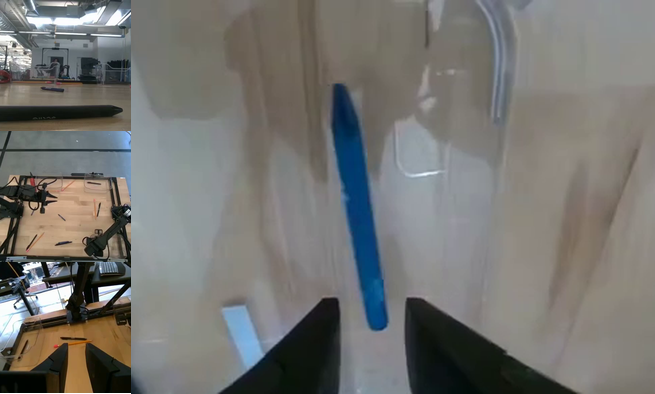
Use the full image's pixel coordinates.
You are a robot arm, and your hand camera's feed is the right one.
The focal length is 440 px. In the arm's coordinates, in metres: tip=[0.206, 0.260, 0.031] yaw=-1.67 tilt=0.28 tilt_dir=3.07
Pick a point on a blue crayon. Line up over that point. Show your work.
Blue crayon: at (354, 202)
Spot straight below the gripper: (371, 231)
Gap right in the image ≈ -0.006 m
Gap up in the image ≈ 0.010 m
Image right, in the arm's axes = (cos(yaw), sin(yaw)) = (cos(-1.67), sin(-1.67)) = (-0.099, -0.995)
Image up, in the arm's axes = (-sin(yaw), cos(yaw)) = (0.995, -0.099)
Move = gap right * image right + gap up * image up = -0.006 * (-0.099, -0.995) + 0.010 * (0.995, -0.099) = (0.011, 0.005) m
Goal = tip + move = (0.206, 0.260) + (0.011, 0.005) = (0.217, 0.265) m
Distance to move = sqrt(0.011^2 + 0.005^2) = 0.012 m
Lined up before moving (within 0.02 m)? 0.012 < 0.02, so yes
